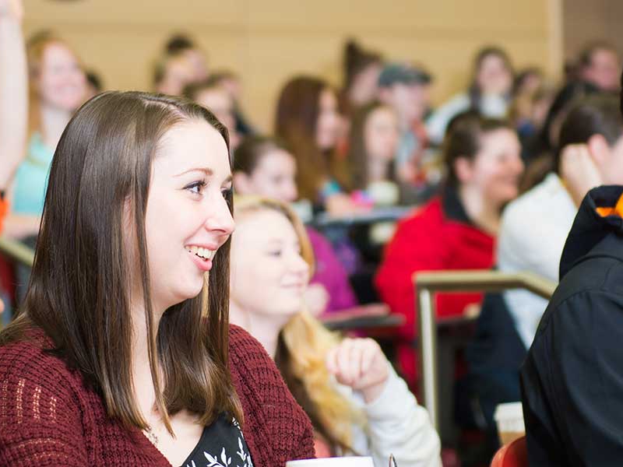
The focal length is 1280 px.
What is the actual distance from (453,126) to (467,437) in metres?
1.26

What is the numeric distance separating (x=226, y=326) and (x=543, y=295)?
3.09 ft

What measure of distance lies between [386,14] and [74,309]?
776 cm

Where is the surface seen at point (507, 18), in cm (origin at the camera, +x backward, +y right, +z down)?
(-963, 147, -162)

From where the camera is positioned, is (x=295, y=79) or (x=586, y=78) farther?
(x=586, y=78)

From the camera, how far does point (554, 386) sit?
6.06 ft

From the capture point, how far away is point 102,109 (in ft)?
5.19

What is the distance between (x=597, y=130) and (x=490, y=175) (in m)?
1.05

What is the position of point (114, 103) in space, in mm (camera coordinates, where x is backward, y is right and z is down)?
(-1590, -245, -161)

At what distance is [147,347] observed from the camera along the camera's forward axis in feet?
5.43

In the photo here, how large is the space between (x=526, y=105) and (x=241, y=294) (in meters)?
5.90

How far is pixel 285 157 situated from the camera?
15.1 ft

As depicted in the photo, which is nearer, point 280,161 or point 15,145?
point 15,145

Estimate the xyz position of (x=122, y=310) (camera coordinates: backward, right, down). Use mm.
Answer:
(-1588, -235, 96)

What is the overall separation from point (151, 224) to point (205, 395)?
0.84 feet

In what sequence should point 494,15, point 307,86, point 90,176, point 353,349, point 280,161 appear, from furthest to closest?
point 494,15, point 307,86, point 280,161, point 353,349, point 90,176

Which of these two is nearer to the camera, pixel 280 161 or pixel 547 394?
pixel 547 394

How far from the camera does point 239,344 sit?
72.2 inches

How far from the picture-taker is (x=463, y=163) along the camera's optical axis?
452 cm

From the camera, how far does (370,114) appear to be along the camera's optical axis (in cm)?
621

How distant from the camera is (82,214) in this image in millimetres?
1555

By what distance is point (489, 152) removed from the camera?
450cm

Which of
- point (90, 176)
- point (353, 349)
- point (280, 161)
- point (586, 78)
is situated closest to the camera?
point (90, 176)
